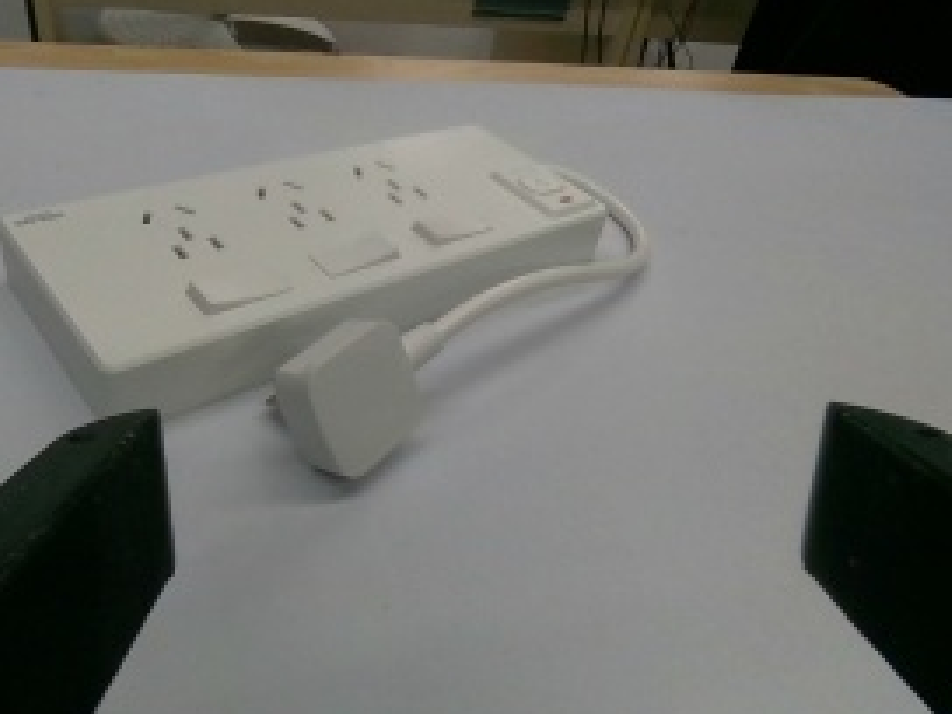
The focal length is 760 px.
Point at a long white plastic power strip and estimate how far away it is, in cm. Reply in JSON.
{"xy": [180, 281], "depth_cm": 23.3}
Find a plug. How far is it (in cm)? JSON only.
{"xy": [348, 386], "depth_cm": 20.3}
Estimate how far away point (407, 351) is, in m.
0.218
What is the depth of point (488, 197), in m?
0.304
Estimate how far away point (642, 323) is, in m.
0.300
